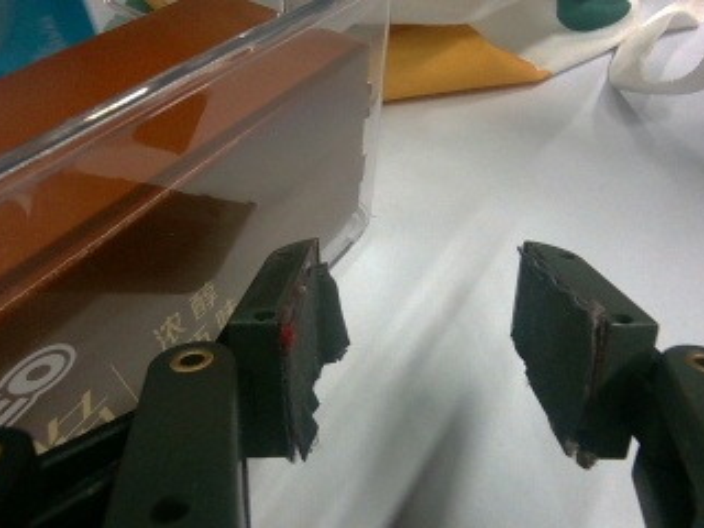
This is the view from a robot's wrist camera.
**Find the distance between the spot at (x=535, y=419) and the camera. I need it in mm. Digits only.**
116

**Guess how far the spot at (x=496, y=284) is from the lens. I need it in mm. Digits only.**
143

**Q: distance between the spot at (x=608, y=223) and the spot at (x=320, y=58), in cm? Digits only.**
12.0

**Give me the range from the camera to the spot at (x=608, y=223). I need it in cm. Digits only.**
16.2

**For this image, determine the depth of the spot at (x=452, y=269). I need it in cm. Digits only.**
14.6

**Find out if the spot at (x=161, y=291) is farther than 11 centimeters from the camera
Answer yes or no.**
No.

